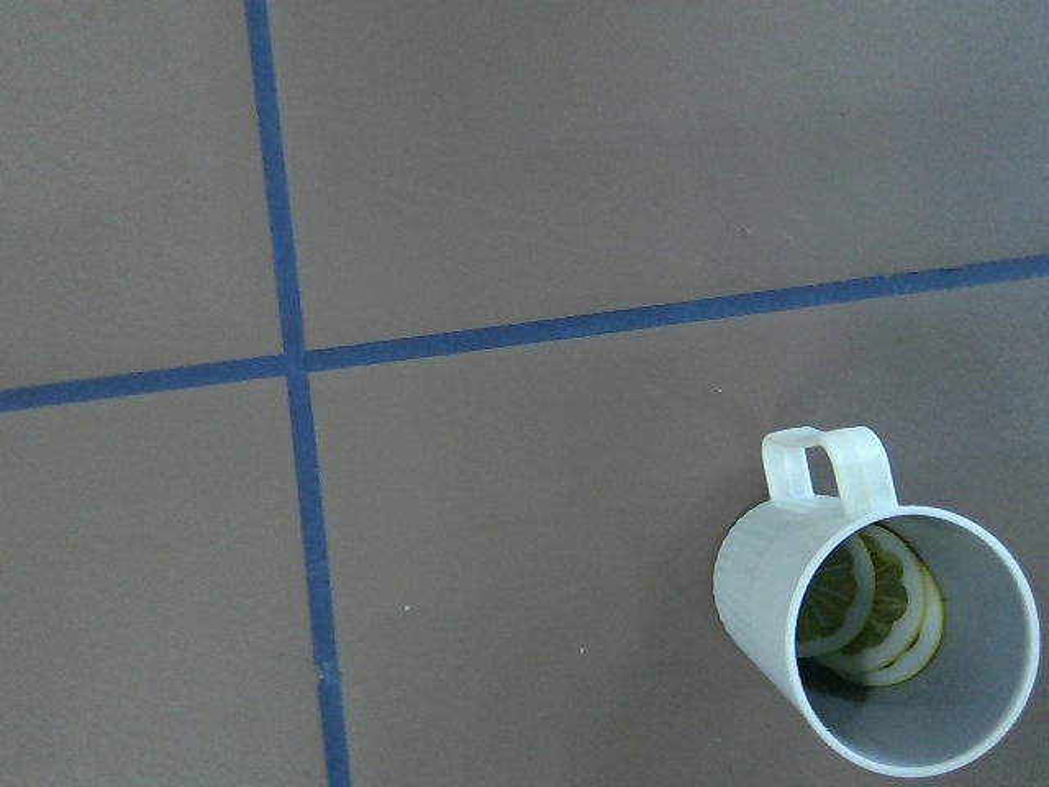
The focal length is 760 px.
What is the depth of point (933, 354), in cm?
34.8
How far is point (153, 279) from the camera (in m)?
0.34
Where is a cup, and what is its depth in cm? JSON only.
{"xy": [926, 725], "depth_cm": 26.8}
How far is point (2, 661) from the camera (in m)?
0.33
